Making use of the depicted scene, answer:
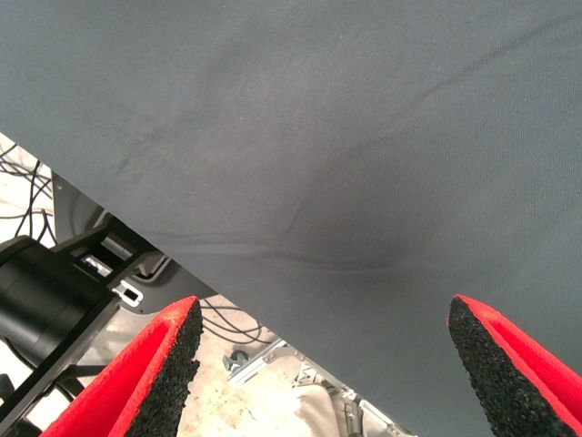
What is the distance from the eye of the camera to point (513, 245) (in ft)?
0.797

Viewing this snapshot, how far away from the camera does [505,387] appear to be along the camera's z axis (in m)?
0.072

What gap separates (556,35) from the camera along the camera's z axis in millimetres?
194

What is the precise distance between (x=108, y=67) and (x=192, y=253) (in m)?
0.135

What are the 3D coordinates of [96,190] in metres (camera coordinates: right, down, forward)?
(-0.142, -0.025, 0.251)

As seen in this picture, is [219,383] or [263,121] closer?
[263,121]

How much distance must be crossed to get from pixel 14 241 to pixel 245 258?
0.422m

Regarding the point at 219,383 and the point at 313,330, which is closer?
the point at 313,330

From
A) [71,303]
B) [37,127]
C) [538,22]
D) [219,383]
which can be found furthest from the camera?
[219,383]

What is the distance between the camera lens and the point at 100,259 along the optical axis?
2.463ft

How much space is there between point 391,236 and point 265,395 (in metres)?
1.515

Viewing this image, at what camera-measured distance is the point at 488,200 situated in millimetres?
232

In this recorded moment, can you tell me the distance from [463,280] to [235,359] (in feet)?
4.378

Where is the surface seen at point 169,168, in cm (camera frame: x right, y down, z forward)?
(-8.5, -3.9, 24.1)

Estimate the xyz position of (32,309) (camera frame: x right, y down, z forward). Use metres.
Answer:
(-0.344, 0.111, 0.457)

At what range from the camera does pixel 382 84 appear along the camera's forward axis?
0.690 ft

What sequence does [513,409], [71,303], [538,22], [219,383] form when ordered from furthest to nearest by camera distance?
[219,383] → [71,303] → [538,22] → [513,409]

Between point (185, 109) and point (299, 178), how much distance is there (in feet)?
0.284

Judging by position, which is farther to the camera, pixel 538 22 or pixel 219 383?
pixel 219 383

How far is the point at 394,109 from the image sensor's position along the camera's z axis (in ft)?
0.706

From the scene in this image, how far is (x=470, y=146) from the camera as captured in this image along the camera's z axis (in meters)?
0.220

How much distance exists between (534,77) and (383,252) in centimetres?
14.0

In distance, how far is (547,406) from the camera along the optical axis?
0.202 feet
